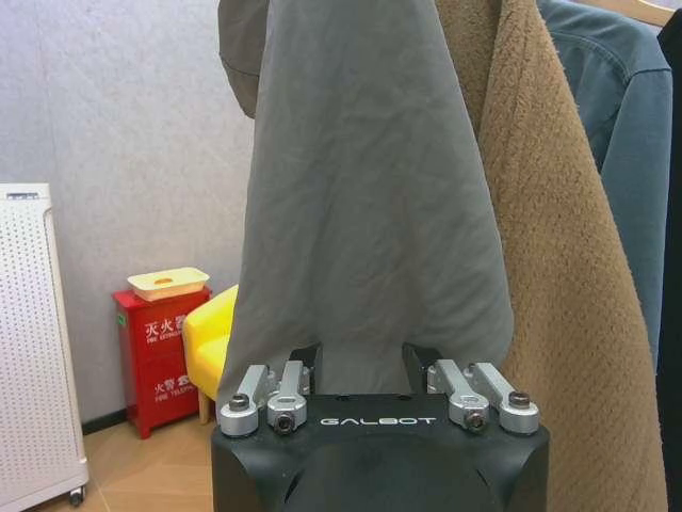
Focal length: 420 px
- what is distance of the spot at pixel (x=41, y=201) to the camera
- 116.3 centimetres.
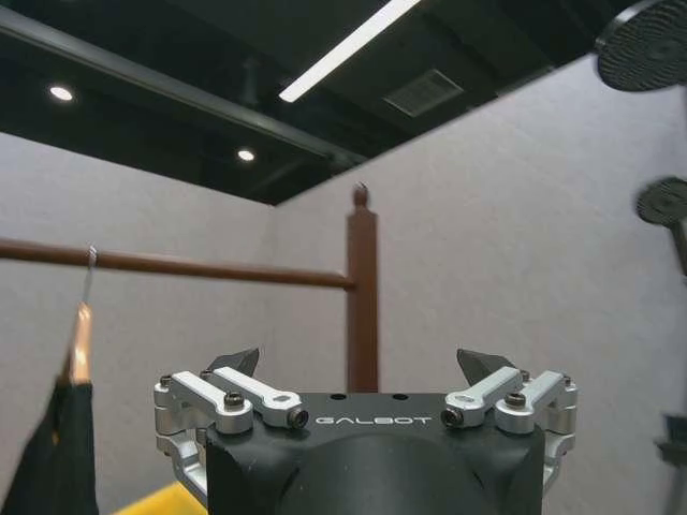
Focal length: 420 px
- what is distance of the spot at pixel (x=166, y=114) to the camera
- 516.5 centimetres.
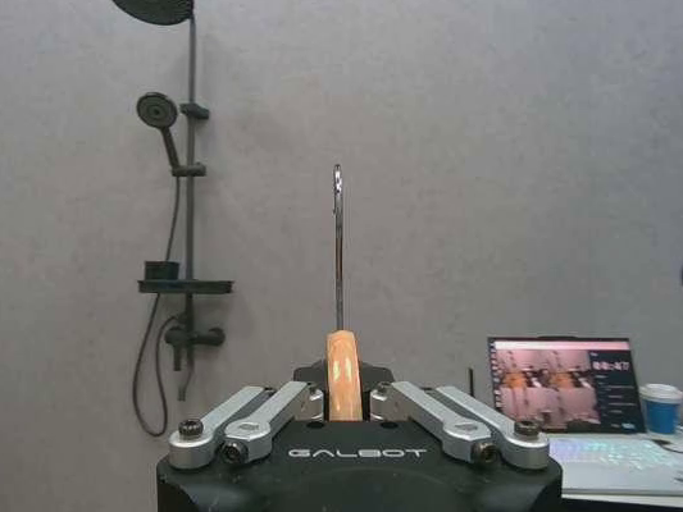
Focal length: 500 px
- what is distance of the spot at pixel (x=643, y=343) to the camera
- 141.5 centimetres.
